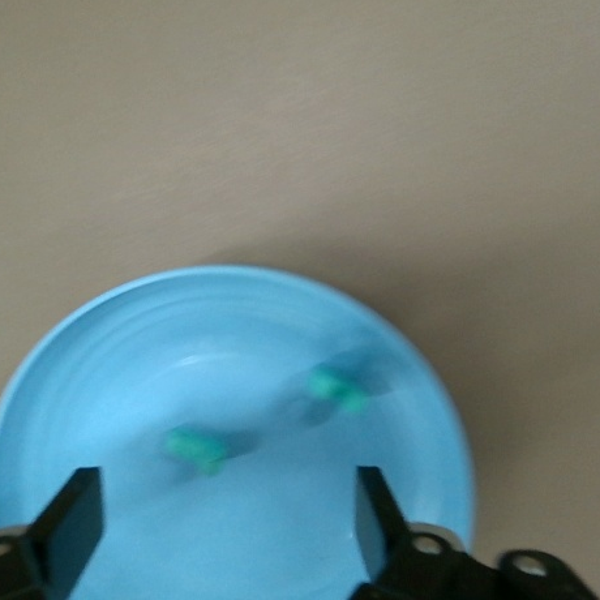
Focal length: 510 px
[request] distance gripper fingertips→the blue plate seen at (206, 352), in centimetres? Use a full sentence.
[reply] Right now, the blue plate seen at (206, 352) is 6.4cm from the gripper tips.
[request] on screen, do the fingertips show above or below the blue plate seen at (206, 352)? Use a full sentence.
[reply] In the image, the fingertips are below the blue plate seen at (206, 352).
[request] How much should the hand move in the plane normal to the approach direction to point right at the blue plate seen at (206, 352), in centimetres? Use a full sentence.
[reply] Aligning the claw with the blue plate seen at (206, 352) in the end effector's frame takes 1.3cm to the left and 3.2cm up.
